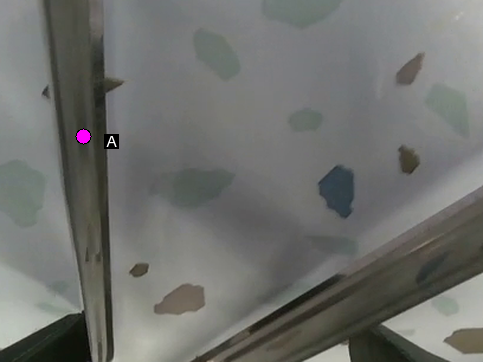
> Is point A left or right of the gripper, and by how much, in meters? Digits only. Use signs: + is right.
-0.030
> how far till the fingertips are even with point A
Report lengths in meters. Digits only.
0.012
